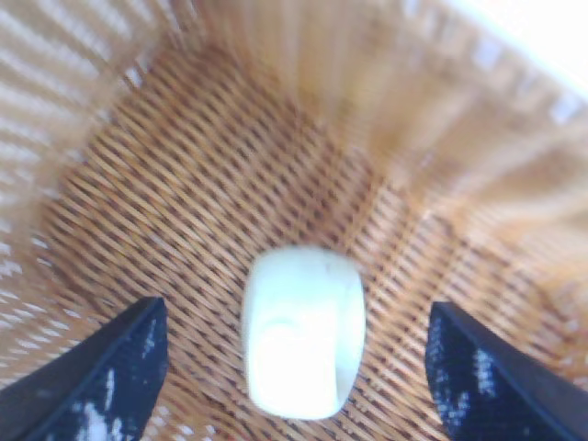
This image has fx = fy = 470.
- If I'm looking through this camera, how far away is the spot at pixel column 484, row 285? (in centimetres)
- It's 28.1 cm away.
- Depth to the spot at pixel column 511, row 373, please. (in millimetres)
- Estimated at 85 mm.
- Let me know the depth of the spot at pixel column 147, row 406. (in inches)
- I'd say 4.3 in.
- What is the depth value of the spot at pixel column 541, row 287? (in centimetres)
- Looks like 27.8 cm.
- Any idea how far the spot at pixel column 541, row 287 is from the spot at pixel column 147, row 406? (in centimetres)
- Looks like 24.5 cm.
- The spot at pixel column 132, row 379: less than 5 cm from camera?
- no
